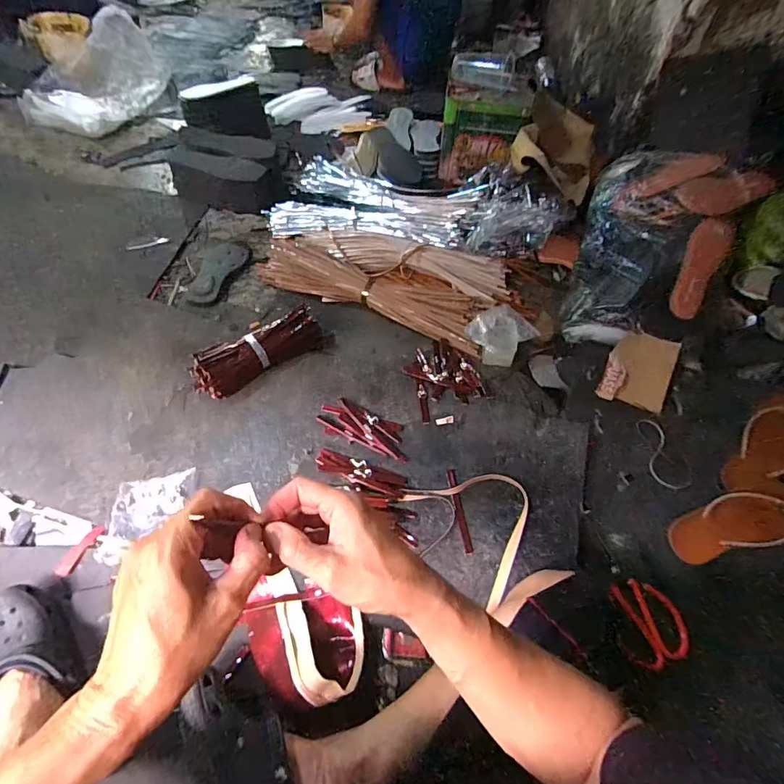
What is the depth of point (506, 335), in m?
0.913
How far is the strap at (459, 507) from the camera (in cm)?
71.8
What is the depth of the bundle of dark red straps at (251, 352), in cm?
84.4
